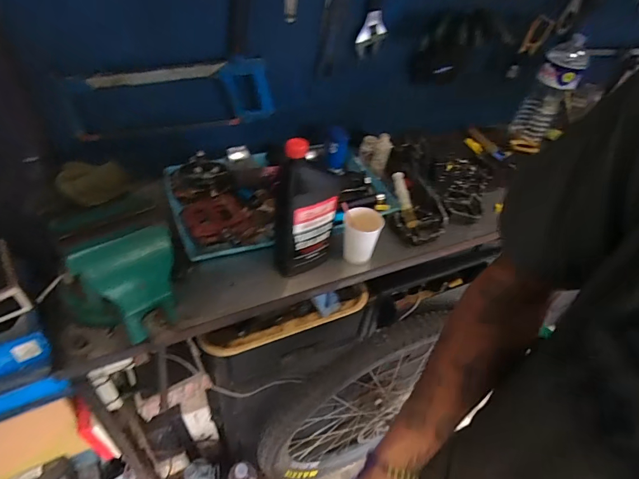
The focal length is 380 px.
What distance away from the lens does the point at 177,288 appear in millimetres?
652

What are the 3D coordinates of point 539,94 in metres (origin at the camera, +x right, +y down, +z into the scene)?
(0.687, -0.452, 1.194)

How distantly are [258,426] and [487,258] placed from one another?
2.507 feet

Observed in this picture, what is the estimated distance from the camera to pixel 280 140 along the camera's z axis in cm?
89.4

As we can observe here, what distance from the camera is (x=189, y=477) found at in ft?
3.261

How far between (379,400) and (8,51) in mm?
1098

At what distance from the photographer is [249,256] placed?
2.359 ft

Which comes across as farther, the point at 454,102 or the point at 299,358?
the point at 454,102

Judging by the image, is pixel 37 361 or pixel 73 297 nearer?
pixel 73 297

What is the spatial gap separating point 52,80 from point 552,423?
0.792 m

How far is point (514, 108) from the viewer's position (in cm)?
121.6

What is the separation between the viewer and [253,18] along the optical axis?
0.684 m

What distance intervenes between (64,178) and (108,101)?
7.01 inches

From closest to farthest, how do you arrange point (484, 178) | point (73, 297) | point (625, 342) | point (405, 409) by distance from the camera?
point (625, 342), point (405, 409), point (73, 297), point (484, 178)

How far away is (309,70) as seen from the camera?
32.72 inches

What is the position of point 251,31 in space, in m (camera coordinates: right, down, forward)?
(-0.123, -0.379, 0.694)

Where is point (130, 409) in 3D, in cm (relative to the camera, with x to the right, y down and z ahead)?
(-44.8, 40.4, 90.7)

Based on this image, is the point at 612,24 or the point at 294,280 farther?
the point at 612,24

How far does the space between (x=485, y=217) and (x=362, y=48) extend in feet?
1.556

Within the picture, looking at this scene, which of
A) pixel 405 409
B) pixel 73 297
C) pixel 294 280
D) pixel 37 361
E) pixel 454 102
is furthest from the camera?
pixel 454 102

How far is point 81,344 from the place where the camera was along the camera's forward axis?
56.9cm

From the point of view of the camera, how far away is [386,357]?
2.742 ft

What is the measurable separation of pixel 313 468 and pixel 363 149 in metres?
0.958
